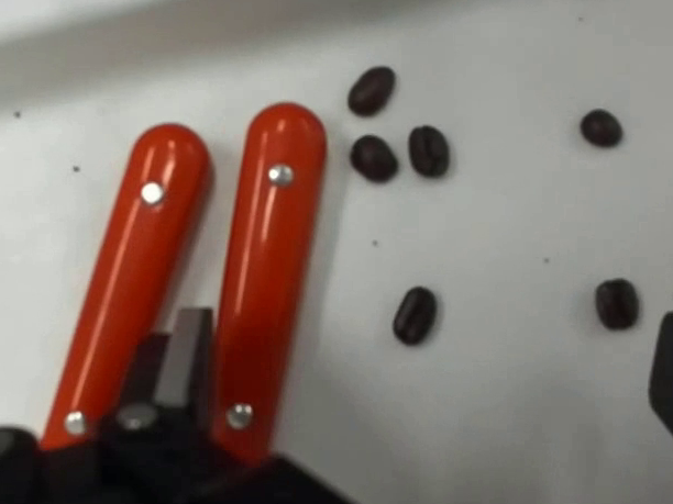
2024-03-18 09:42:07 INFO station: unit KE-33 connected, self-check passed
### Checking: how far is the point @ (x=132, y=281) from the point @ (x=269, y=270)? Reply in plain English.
2.9 cm

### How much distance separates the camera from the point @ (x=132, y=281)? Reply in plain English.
About 16.4 cm.

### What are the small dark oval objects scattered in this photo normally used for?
They look like roasted coffee beans, which are normally ground and brewed to make coffee.

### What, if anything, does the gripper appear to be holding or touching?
Its black parts overlap the lower ends of the red handles, but it isn't clear whether it is touching or holding them.

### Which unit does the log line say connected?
Unit KE-33

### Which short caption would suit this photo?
Two red riveted handles and six dark coffee beans lie on a white surface.

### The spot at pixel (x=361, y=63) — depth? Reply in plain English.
It's about 17.8 cm away.

